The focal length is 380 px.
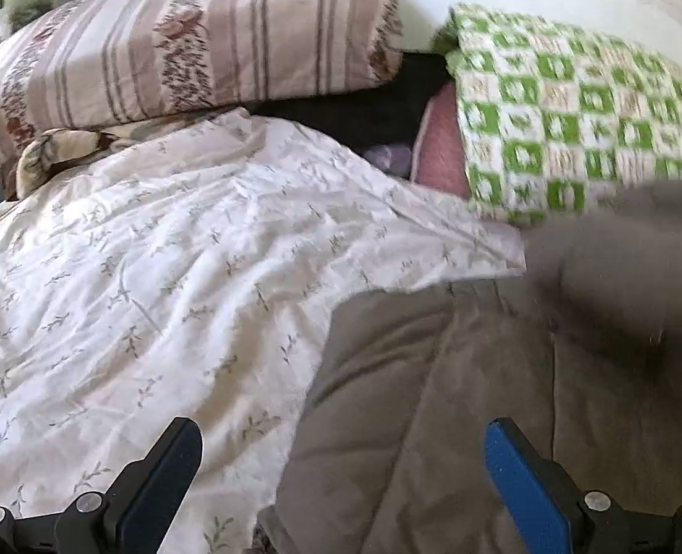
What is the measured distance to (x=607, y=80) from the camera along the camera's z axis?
0.32 m

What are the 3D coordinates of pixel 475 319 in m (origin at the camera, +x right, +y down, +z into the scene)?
(0.084, 0.025, 0.225)

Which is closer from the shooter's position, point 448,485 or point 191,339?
point 448,485

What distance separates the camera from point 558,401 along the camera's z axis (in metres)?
0.17

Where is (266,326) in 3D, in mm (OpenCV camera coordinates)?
(-55, 36, 272)

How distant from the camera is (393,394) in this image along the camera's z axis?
0.18 m

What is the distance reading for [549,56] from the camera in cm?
34.1

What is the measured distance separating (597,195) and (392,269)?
247 millimetres

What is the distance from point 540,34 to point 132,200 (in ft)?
1.73

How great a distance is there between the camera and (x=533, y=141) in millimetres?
356

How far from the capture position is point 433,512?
12.6 cm

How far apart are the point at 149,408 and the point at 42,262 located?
222 millimetres

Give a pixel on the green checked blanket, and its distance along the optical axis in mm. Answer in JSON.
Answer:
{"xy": [582, 126], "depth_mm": 337}

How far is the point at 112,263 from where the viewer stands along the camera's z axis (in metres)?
0.30

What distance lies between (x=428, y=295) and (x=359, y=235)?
16.0 cm

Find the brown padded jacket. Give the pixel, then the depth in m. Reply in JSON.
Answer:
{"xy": [444, 434], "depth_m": 0.157}

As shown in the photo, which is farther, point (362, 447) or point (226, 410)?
point (226, 410)

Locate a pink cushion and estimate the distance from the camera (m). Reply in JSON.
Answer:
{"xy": [439, 156], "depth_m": 0.457}

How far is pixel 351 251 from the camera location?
0.38 m

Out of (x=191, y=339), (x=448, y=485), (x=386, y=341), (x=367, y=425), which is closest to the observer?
(x=448, y=485)

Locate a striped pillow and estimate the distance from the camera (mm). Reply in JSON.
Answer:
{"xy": [185, 46], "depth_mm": 380}
